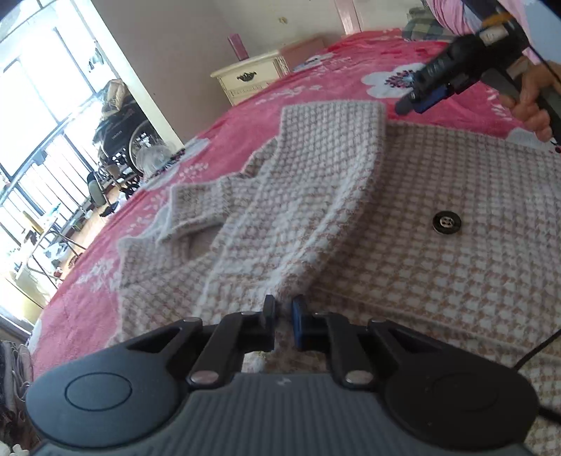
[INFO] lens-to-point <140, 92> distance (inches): 48.2
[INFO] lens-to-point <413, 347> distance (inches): 3.0
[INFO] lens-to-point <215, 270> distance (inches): 10.4
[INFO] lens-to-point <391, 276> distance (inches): 7.4
